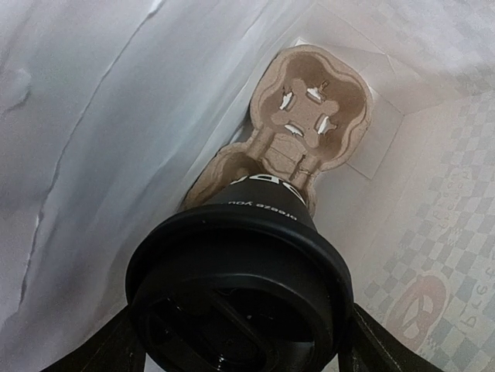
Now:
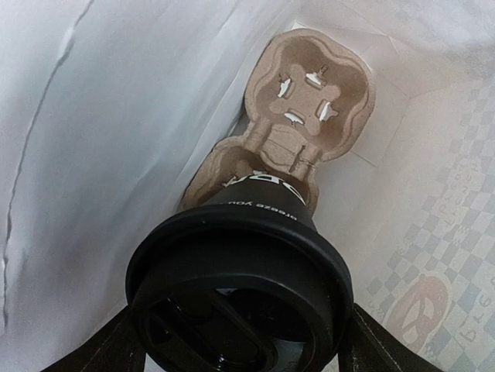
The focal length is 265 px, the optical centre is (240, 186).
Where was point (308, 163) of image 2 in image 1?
[308, 173]
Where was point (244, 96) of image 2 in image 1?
[249, 105]
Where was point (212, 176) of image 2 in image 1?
[214, 180]
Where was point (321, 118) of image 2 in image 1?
[319, 131]
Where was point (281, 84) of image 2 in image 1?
[284, 97]
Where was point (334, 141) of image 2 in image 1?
[333, 152]
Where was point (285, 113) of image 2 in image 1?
[286, 125]
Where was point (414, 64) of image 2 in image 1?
[409, 82]
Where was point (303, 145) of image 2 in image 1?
[303, 154]
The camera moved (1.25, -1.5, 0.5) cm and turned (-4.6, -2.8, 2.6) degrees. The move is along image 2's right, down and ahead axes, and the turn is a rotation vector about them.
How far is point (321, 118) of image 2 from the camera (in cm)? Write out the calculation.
Same point in image 1: (319, 131)
Lens distortion: small
Corrected for the turn = (319, 131) rotated by (4.6, 2.8, -2.6) degrees = (332, 103)
Parallax in y = 103 − 118 = -15 px
Pixels from centre = 103 − 186 = -83 px
Depth = (focal length × move down − pixels from centre × move ahead) ÷ parallax = (265 × (-1.5) − (-83) × 0.5) ÷ (-15) = (-397.5 − (-41.5)) ÷ (-15) = -356 ÷ (-15) = 23.7 cm
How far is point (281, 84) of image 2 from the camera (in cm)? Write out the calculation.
Same point in image 1: (284, 97)
Lens distortion: too large to triangulate
Depth by eye ≈ 23.9 cm
